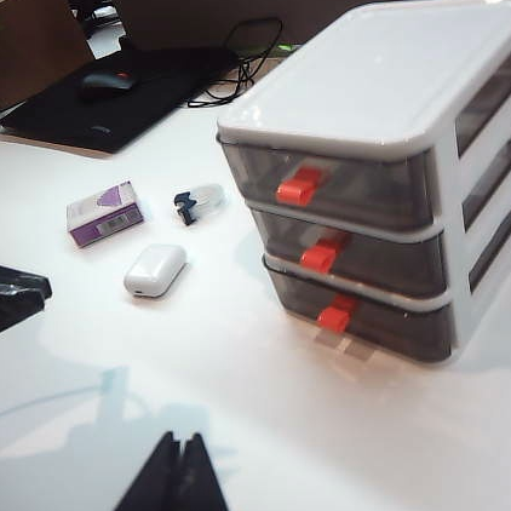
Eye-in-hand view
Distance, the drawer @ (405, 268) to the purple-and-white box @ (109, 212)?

I get 347 millimetres.

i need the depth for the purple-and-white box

559 millimetres from the camera.

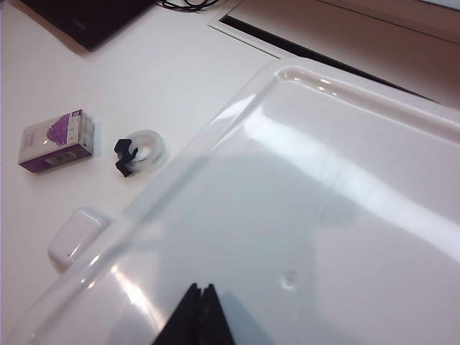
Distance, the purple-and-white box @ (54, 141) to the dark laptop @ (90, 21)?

I get 233 millimetres.

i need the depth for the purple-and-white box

367 millimetres from the camera.

